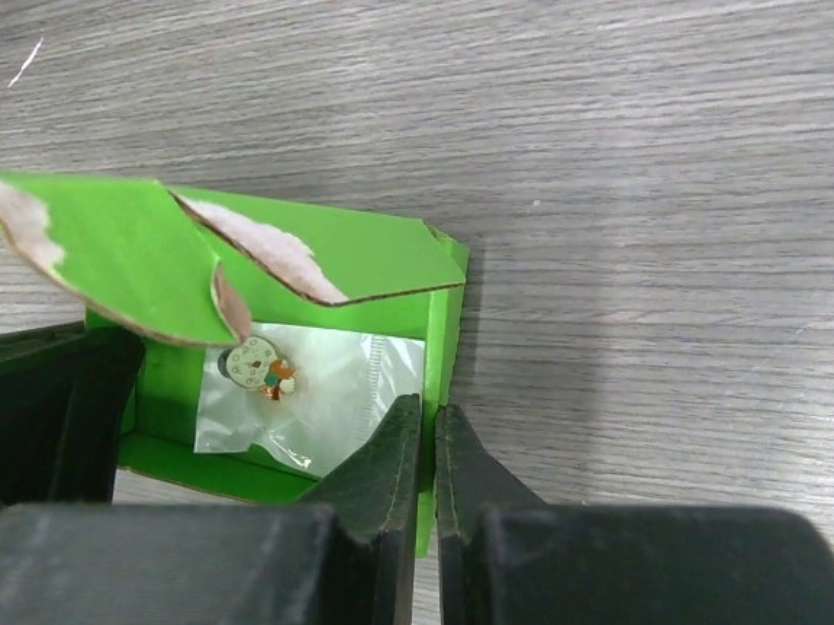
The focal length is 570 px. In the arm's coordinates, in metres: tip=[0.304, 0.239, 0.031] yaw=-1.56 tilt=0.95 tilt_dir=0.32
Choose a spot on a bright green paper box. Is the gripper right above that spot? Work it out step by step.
Bright green paper box: pixel (356, 268)
Spot straight below the gripper: (426, 416)
Offset right in the image ~ 0.010 m, ignoring height (the point only appears left of the landing spot because of the viewpoint)
Offset up in the image ~ 0.030 m
Image right, in the arm's axes = (cos(yaw), sin(yaw)) = (cos(-1.56), sin(-1.56)) = (0.011, -1.000)
Image up, in the arm's axes = (-sin(yaw), cos(yaw)) = (1.000, 0.011)
Move = offset right * image right + offset up * image up = 0.010 * (0.011, -1.000) + 0.030 * (1.000, 0.011) = (0.030, -0.010) m
Target = tip + move = (0.304, 0.239) + (0.030, -0.010) = (0.334, 0.229) m
Distance to move = sqrt(0.030**2 + (-0.010)**2) = 0.032 m
Lined up (within 0.02 m)? 0.032 >= 0.02, so no
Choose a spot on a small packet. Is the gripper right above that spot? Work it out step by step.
Small packet: pixel (305, 392)
Spot straight below the gripper: (426, 416)
Offset right in the image ~ -0.042 m
Offset up in the image ~ 0.004 m
Image right, in the arm's axes = (cos(yaw), sin(yaw)) = (cos(-1.56), sin(-1.56)) = (0.011, -1.000)
Image up, in the arm's axes = (-sin(yaw), cos(yaw)) = (1.000, 0.011)
Move = offset right * image right + offset up * image up = -0.042 * (0.011, -1.000) + 0.004 * (1.000, 0.011) = (0.004, 0.042) m
Target = tip + move = (0.304, 0.239) + (0.004, 0.042) = (0.308, 0.281) m
Distance to move = sqrt(0.004**2 + 0.042**2) = 0.042 m
Lined up (within 0.02 m)? 0.042 >= 0.02, so no
